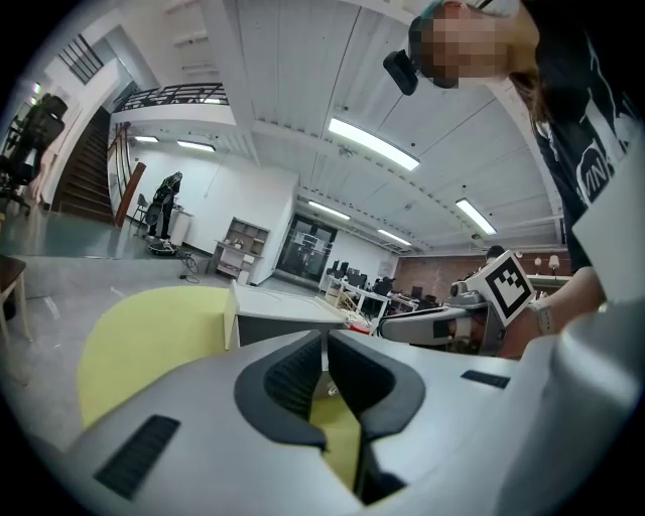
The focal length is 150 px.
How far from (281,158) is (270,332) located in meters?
3.75

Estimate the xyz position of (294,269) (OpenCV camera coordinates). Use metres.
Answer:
(-0.864, 0.394, 4.595)

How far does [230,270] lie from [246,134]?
8.904 feet

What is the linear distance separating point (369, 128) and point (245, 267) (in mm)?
3154

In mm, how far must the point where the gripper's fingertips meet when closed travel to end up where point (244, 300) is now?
205

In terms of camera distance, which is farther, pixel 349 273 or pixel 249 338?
pixel 349 273

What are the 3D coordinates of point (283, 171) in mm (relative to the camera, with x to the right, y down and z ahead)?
(-956, -2071, 3366)

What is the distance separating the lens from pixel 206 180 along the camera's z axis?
2.95 meters

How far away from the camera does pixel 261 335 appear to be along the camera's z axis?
0.25m

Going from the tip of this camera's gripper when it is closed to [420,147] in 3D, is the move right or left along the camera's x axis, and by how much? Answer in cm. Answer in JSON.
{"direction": "right", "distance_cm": 137.6}

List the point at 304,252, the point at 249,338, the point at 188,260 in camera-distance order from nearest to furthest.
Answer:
the point at 249,338, the point at 188,260, the point at 304,252

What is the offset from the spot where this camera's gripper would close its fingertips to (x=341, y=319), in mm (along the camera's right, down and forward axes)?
(35, 97, 235)

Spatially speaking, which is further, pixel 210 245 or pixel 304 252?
pixel 304 252

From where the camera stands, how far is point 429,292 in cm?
431.5

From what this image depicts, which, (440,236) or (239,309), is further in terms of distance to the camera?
(440,236)

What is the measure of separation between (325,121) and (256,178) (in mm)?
2135

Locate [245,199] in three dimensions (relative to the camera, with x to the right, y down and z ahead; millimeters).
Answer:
(-1780, -1328, 3154)

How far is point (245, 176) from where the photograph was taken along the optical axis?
3.16 metres

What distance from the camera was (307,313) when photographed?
1.025 ft

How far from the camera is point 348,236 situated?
464.3 cm

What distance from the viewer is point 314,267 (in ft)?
15.26

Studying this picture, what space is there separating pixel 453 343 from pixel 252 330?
0.29 metres

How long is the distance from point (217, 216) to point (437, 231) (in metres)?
5.66

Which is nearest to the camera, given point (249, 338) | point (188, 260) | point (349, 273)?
point (249, 338)

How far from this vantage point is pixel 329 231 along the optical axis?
473.7 centimetres

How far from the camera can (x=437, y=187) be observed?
225.5 cm

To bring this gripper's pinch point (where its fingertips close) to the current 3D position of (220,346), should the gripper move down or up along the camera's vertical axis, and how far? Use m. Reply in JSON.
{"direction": "down", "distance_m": 0.100}
